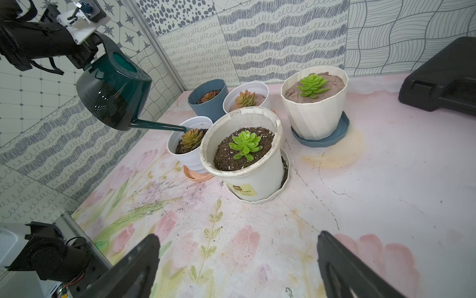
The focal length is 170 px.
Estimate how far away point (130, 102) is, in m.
0.429
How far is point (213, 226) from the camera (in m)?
0.380
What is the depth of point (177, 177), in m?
0.527
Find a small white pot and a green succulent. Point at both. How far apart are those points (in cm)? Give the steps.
Small white pot: pixel (314, 118), depth ≈ 35.6 cm
Green succulent: pixel (313, 82), depth ≈ 36.6 cm
Offset across the image ≈ 7.6 cm
Depth offset = 36.6 - 35.6 = 1.0 cm
Total distance = √(offset across the image² + depth offset²) = √(7.6² + 1.0²) = 7.7 cm
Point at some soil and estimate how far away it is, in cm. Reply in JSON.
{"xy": [225, 163], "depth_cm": 33.8}
